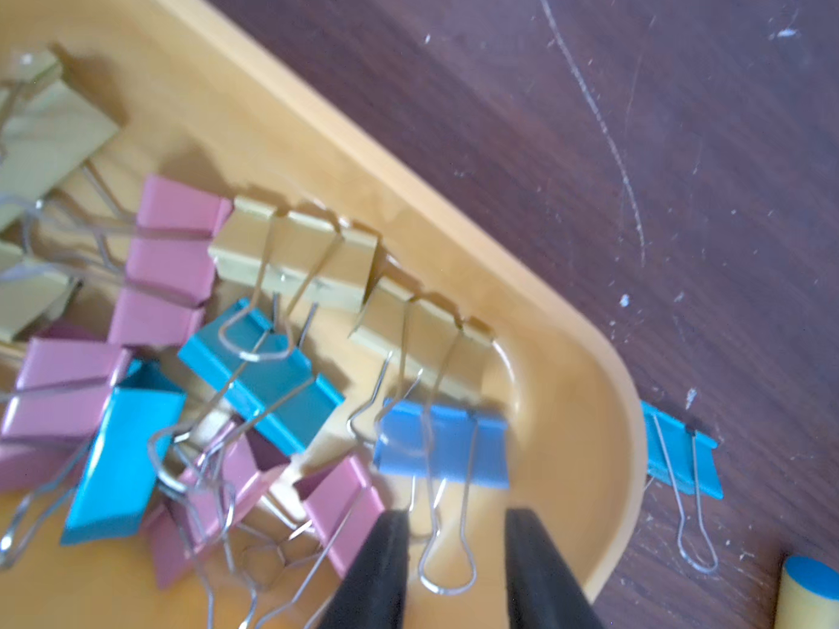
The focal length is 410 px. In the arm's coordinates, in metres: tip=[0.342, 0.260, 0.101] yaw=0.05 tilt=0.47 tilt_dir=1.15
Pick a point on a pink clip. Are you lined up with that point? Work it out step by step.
Pink clip: at (169, 264)
Spot straight below the gripper: (398, 428)
Gap right in the image ≈ -0.080 m
Gap up in the image ≈ 0.061 m
Image right, in the arm's axes = (cos(yaw), sin(yaw)) = (cos(0.05), sin(0.05)) = (0.999, 0.050)
Image up, in the arm's axes = (-sin(yaw), cos(yaw)) = (-0.050, 0.999)
Move = gap right · image right + gap up · image up = -0.080 · (0.999, 0.050) + 0.061 · (-0.050, 0.999) = (-0.083, 0.057) m
New position = tip + move = (0.342, 0.260) + (-0.083, 0.057) = (0.259, 0.317) m
Distance to move = √((-0.083)² + 0.057²) = 0.101 m
Lined up (within 0.02 m)? 0.101 ≥ 0.02, so no
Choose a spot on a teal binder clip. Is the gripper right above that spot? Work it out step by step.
Teal binder clip: at (145, 405)
Spot straight below the gripper: (398, 428)
Gap right in the image ≈ -0.086 m
Gap up in the image ≈ 0.016 m
Image right, in the arm's axes = (cos(yaw), sin(yaw)) = (cos(0.05), sin(0.05)) = (0.999, 0.050)
Image up, in the arm's axes = (-sin(yaw), cos(yaw)) = (-0.050, 0.999)
Move = gap right · image right + gap up · image up = -0.086 · (0.999, 0.050) + 0.016 · (-0.050, 0.999) = (-0.087, 0.012) m
New position = tip + move = (0.342, 0.260) + (-0.087, 0.012) = (0.255, 0.272) m
Distance to move = √((-0.087)² + 0.012²) = 0.088 m
Lined up (within 0.02 m)? 0.088 ≥ 0.02, so no
